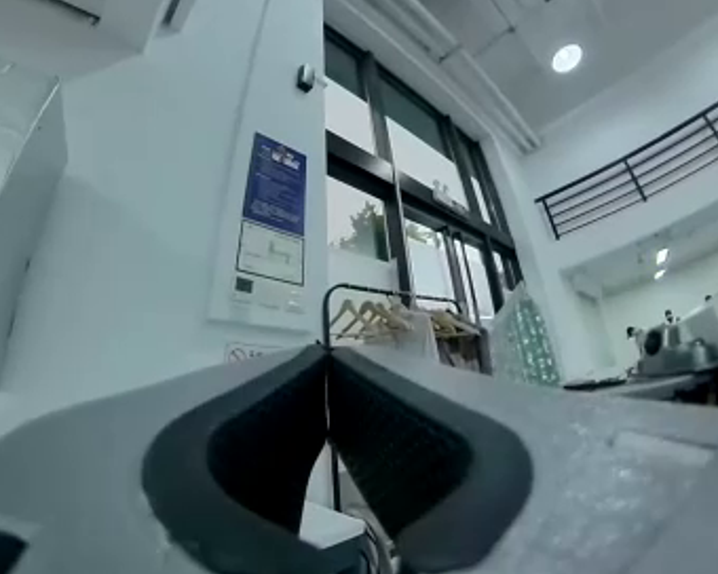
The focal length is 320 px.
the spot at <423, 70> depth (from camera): 11.1 ft
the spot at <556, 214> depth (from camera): 17.1 ft
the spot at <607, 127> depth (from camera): 14.4 ft
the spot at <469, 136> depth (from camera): 15.6 ft
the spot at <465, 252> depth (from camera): 10.8 ft
